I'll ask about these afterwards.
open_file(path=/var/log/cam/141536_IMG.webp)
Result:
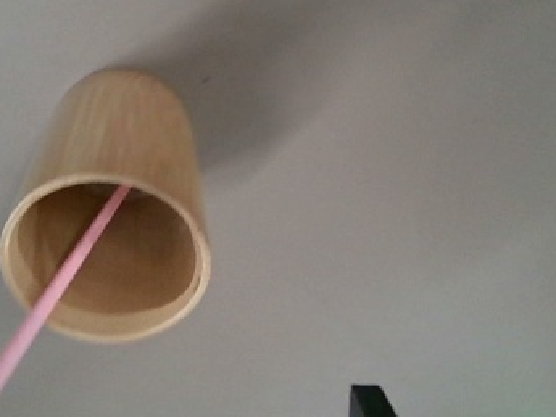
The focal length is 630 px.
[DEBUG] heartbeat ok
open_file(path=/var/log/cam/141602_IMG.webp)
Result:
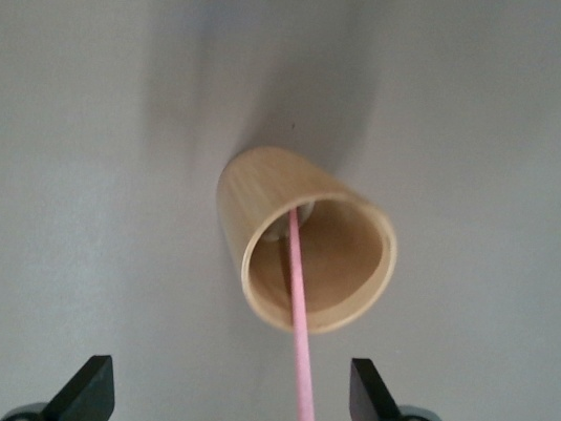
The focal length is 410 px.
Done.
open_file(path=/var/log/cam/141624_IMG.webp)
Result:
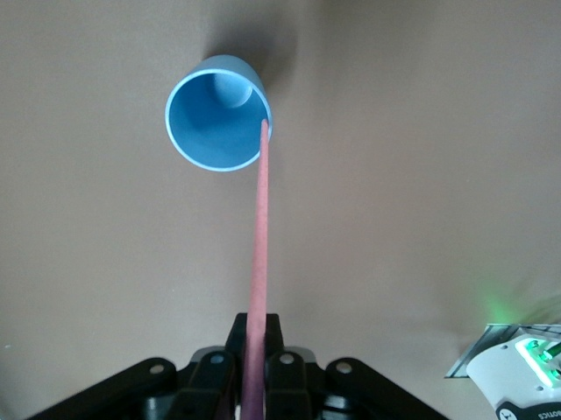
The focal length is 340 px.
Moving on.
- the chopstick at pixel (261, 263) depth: 163mm
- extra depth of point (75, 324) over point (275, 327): 402mm
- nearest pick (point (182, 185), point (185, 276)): Point (182, 185)
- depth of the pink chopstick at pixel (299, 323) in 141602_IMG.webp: 211mm
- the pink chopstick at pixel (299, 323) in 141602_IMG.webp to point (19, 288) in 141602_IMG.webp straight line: 224mm
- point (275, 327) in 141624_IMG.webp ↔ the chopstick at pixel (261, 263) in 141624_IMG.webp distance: 32mm
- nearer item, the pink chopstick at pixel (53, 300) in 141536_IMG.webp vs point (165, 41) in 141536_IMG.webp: The pink chopstick at pixel (53, 300) in 141536_IMG.webp
